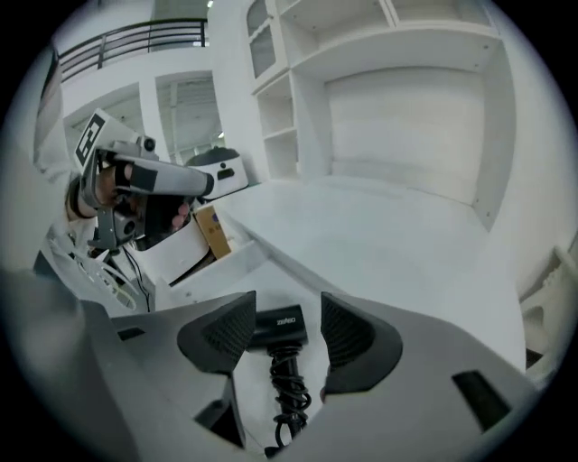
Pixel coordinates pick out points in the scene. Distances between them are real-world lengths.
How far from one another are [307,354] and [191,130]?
17.704 feet

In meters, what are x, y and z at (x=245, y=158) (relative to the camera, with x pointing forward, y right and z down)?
(1.393, -0.487, -0.793)

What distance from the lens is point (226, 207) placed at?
50.0 cm

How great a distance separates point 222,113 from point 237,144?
57.4 centimetres

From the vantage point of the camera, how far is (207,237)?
0.906m

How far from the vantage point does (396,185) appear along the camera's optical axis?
466 mm

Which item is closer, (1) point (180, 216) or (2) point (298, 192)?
(1) point (180, 216)

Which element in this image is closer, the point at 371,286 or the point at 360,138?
the point at 371,286

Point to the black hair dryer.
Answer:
(281, 328)

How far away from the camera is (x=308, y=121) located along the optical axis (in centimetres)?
50.0

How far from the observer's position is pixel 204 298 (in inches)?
11.59

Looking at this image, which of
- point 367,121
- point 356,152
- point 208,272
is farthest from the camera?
point 356,152

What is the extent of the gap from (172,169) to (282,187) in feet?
1.821

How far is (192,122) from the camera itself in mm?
2921

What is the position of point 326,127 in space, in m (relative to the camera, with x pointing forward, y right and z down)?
(0.576, 0.188, -0.505)

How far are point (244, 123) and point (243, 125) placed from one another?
0.035m

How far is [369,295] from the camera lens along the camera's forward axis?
147 mm

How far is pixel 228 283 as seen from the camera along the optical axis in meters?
0.332
